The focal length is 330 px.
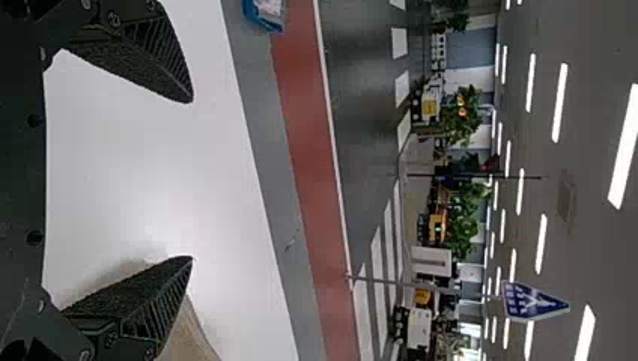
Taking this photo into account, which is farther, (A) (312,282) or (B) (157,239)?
(A) (312,282)

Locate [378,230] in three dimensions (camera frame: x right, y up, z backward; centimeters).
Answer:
(93.7, -81.9, -516.2)

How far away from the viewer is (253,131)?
1.933 m

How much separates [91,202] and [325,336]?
315.2 cm

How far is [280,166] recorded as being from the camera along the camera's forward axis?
88.31 inches

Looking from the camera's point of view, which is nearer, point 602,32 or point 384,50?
point 602,32

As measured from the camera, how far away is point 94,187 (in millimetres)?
292

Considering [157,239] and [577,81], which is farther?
[577,81]

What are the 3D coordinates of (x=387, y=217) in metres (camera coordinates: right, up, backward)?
(1.221, -0.684, -5.837)

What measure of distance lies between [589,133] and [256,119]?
4.532 metres

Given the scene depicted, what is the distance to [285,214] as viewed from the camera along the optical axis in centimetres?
230.9

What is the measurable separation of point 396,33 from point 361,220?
167.49 inches

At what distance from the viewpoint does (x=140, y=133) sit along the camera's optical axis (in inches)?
13.11

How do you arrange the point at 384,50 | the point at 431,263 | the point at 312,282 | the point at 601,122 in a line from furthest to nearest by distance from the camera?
the point at 431,263, the point at 384,50, the point at 601,122, the point at 312,282

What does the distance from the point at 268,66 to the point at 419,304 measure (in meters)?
8.425

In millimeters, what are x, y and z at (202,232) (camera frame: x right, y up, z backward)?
(-150, -68, -418)

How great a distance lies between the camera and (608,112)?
3709 millimetres

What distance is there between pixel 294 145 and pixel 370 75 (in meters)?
2.682

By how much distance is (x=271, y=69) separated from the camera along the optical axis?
2.119 m

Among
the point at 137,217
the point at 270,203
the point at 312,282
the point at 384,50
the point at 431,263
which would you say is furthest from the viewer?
the point at 431,263

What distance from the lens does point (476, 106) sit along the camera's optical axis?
9578mm

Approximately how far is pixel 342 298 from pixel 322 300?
0.607 metres

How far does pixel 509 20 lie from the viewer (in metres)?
10.532
